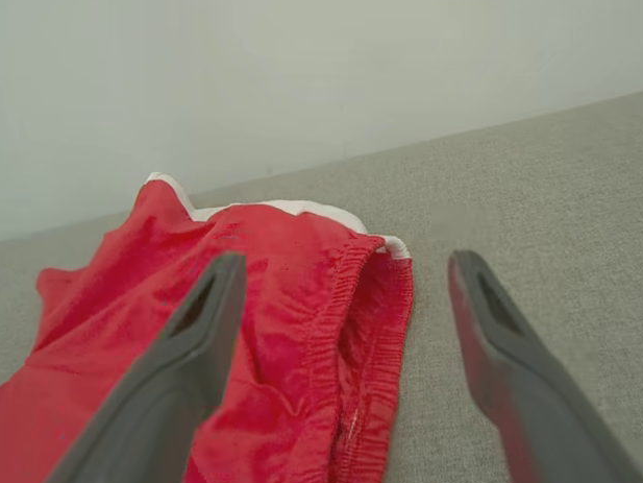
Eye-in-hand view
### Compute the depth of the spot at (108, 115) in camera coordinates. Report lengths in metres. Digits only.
0.634

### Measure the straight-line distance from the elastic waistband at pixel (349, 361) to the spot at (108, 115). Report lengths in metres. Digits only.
0.527

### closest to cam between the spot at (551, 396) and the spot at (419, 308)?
spot at (551, 396)

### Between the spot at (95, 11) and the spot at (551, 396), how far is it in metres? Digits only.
0.627

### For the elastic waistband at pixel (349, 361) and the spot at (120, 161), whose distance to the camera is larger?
spot at (120, 161)

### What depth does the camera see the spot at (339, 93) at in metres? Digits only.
0.587

